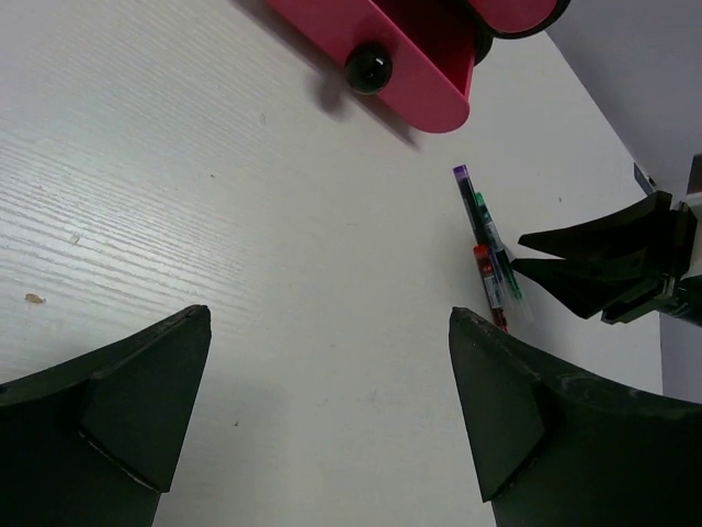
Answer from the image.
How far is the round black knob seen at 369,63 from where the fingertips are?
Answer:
Distance from the fingertips to the round black knob seen at 369,63: 18.5cm.
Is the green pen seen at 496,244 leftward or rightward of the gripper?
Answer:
The green pen seen at 496,244 is positioned to the gripper's right.
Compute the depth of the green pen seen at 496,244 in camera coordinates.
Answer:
Judging by eye, the green pen seen at 496,244 is 39.8cm from the camera.
